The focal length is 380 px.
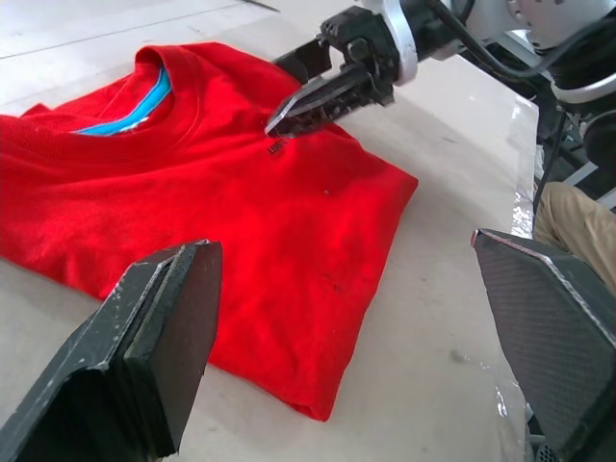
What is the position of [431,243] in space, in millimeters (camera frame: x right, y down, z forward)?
(87, 9, 267)

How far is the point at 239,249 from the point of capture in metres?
0.186

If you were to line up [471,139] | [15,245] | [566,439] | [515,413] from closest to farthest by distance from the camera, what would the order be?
[566,439], [15,245], [515,413], [471,139]

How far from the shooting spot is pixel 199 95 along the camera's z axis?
247 millimetres

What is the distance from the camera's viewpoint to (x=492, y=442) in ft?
0.615

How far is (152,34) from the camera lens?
0.286 metres

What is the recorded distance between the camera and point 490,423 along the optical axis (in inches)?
7.64

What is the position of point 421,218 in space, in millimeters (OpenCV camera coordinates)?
(84, -9, 282)

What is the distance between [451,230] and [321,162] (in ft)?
0.377

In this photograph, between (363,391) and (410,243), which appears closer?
(363,391)

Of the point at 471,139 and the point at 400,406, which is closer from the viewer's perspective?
the point at 400,406

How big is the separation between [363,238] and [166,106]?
14.5 cm

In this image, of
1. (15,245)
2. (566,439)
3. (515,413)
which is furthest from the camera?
(515,413)

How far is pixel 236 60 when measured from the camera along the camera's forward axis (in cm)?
27.0

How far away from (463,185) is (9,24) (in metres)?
0.354

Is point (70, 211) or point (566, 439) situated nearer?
point (566, 439)

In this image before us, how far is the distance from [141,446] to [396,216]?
0.216 meters

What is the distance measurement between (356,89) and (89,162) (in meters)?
0.153

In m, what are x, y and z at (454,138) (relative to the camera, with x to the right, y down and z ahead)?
(0.155, -0.098, 0.400)

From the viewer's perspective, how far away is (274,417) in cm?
15.2

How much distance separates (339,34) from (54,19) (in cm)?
19.2

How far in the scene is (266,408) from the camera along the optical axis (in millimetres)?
153

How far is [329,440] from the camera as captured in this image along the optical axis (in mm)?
155
